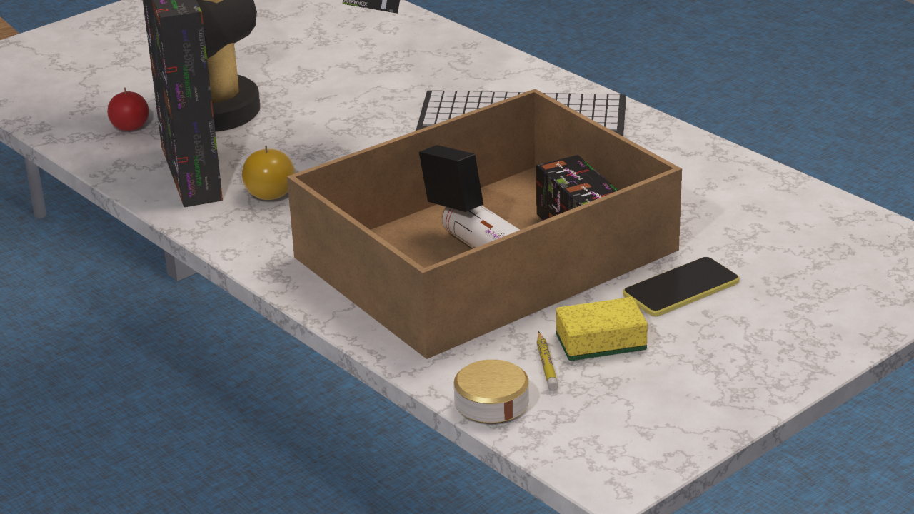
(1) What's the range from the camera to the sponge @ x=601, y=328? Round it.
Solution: It's about 7 feet away.
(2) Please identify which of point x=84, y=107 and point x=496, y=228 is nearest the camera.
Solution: Looks like point x=496, y=228.
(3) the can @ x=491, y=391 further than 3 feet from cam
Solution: yep
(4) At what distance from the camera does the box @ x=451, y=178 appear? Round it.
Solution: Looks like 8 feet.
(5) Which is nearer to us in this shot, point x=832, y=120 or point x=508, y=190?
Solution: Pretty sure it's point x=508, y=190.
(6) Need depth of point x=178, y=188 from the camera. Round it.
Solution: Roughly 8 feet.
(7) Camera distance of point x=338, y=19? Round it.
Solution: Close to 10 feet.
